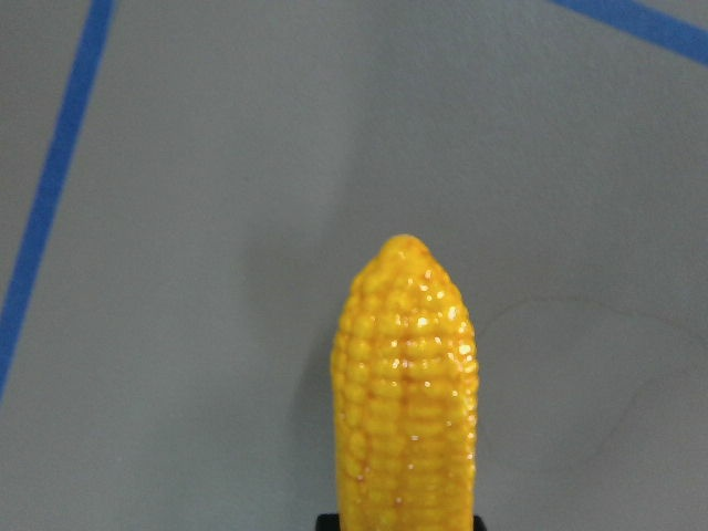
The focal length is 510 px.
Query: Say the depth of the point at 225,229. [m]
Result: ~0.199 meters
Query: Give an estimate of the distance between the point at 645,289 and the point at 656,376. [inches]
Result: ~1.3 inches
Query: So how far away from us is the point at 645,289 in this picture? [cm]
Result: ~18.6 centimeters
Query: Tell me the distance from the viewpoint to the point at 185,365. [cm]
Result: ~20.7 centimeters
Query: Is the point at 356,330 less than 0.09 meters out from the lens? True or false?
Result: false
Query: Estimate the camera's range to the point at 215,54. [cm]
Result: ~19.0 centimeters
